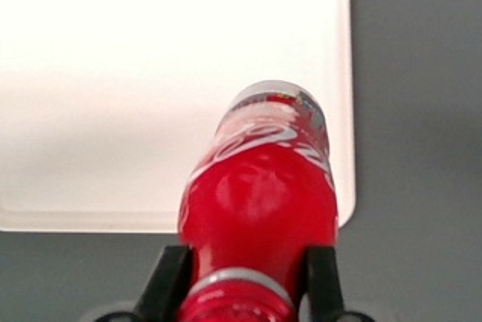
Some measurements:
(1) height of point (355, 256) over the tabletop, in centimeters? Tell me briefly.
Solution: It's 0.0 cm up.
